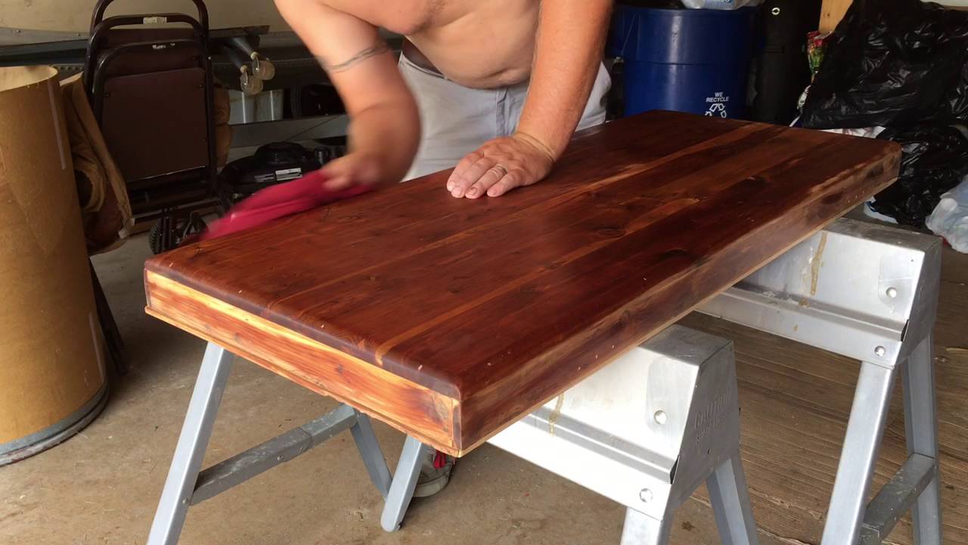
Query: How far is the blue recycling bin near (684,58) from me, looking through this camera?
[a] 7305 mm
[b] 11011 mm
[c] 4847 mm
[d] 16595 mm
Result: c
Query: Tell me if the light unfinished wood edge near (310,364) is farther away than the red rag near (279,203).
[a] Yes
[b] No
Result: b
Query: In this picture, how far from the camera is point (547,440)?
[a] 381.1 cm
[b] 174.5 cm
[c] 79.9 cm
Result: b
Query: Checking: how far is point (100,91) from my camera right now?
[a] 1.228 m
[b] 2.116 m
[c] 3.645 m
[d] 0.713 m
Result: c
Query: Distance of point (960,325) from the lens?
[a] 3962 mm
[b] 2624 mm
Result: a
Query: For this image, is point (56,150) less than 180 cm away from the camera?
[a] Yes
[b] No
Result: b
